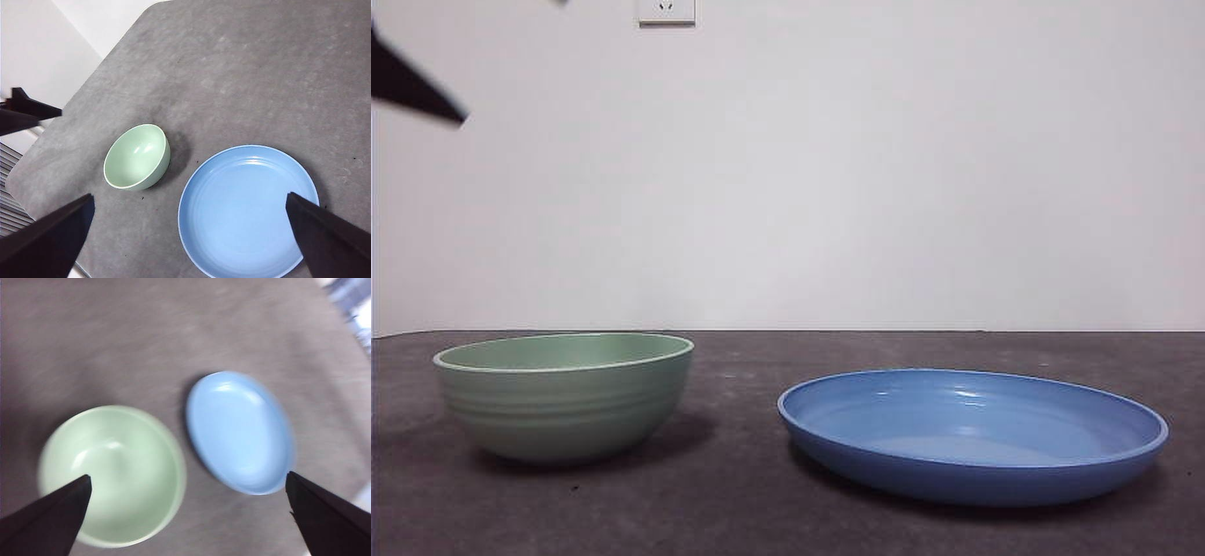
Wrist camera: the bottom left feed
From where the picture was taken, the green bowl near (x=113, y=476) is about 12 in away.
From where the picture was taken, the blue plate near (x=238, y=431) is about 17 in away.
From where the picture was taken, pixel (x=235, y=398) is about 18 in away.
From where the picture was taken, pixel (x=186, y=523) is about 13 in away.
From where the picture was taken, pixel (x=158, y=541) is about 12 in away.
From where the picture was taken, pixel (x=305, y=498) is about 4 in away.
